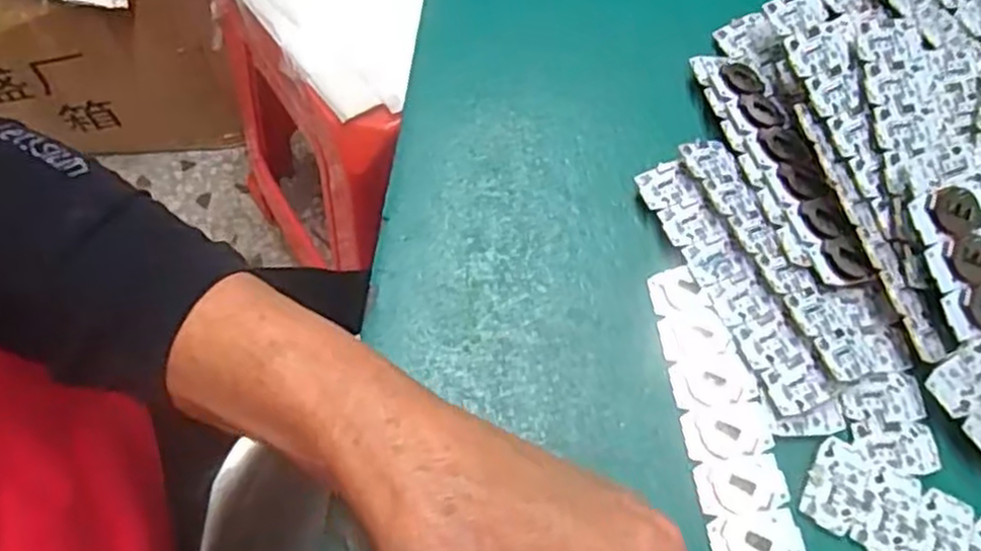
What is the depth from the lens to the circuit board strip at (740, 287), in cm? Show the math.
Opposite edges: (658, 164), (824, 434)
Real size across the line of sight ≈ 12.2 cm
Size in the image = √((824 − 658)² + (434 − 164)²) = 317 px
Focal length ≈ 770 px
Depth = focal length × real size / size in the image = 770 × 12.2 / 317 = 29.6 cm
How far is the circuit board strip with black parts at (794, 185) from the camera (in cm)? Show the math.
Opposite edges: (721, 57), (845, 287)
Real size across the line of sight ≈ 10.8 cm
Size in the image = √((845 − 721)² + (287 − 57)²) = 261 px
Depth = focal length × real size / size in the image = 770 × 10.8 / 261 = 31.9 cm
